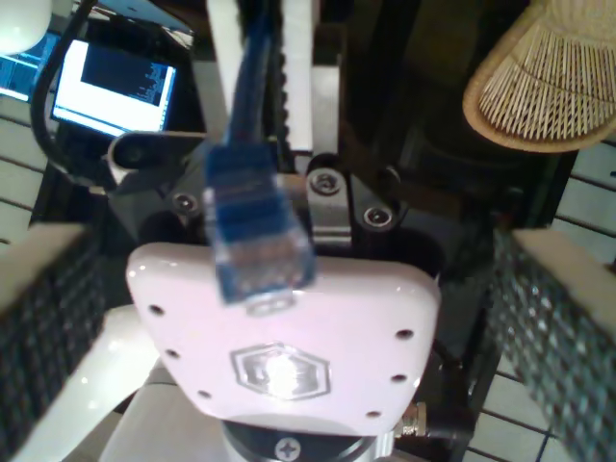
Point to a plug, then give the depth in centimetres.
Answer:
(256, 241), 8 cm
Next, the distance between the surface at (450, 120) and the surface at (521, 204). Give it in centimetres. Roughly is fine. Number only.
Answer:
47
